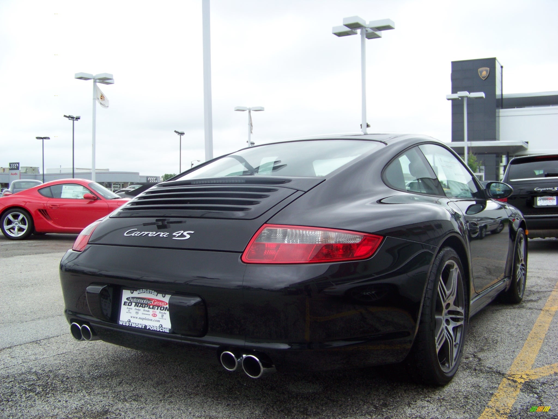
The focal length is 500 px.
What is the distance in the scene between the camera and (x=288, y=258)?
2.06 meters

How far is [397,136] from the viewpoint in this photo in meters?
3.20

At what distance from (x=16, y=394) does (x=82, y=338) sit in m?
0.42

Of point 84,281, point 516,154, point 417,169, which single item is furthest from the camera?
point 516,154

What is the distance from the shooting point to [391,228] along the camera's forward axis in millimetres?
2270

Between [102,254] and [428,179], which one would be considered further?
[428,179]

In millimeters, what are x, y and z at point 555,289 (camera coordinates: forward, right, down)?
(5164, 2847, 825)

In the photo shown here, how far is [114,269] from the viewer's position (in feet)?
7.75

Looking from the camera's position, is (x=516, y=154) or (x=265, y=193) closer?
(x=265, y=193)

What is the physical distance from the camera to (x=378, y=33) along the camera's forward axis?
17.8 metres

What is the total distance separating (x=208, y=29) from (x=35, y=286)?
23.8ft

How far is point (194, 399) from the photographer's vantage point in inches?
96.5

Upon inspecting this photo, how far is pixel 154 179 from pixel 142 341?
51.2m

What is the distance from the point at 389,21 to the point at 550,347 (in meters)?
16.0

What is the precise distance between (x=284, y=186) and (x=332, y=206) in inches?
11.6

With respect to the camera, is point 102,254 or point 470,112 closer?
point 102,254

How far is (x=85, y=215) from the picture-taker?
35.5 feet

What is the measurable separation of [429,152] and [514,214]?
147 cm

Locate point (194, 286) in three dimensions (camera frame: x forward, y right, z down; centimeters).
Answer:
(213, -36, 33)

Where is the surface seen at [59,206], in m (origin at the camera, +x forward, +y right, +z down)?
(10.91, -4.76, -0.06)

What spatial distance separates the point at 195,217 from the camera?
2.38 meters

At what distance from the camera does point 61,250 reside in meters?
9.12

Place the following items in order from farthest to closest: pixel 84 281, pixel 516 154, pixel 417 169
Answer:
pixel 516 154
pixel 417 169
pixel 84 281
